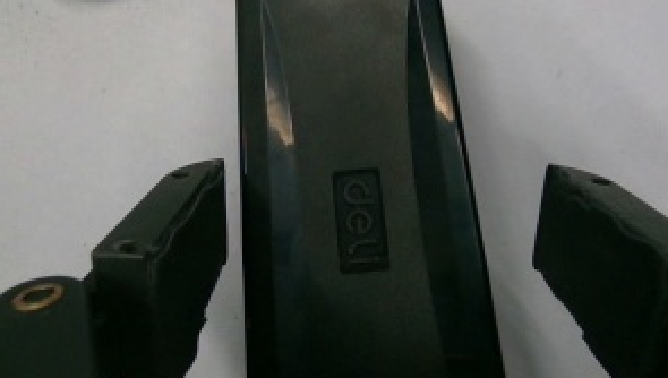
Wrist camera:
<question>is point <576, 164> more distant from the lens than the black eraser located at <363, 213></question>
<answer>Yep.</answer>
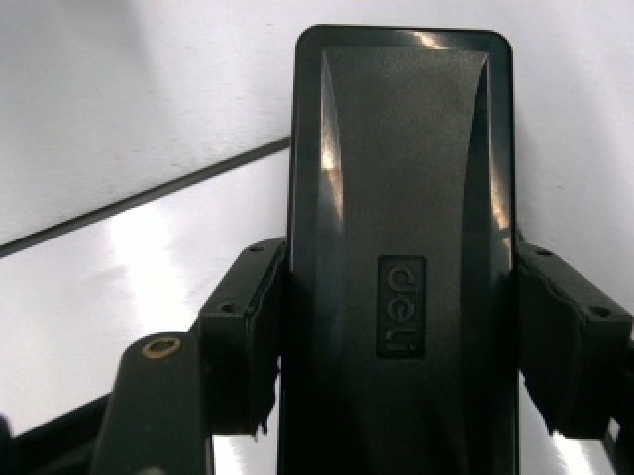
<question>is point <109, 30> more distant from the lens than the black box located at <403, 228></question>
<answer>Yep.</answer>
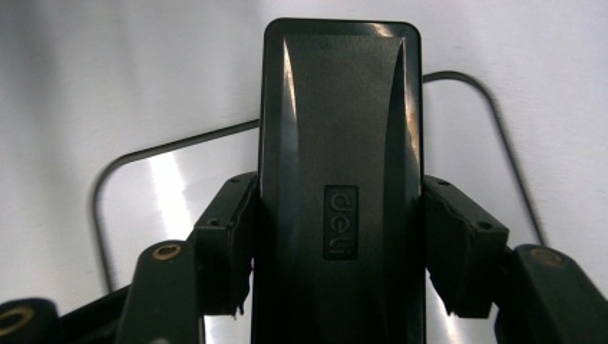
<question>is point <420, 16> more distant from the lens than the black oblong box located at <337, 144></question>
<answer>Yep.</answer>
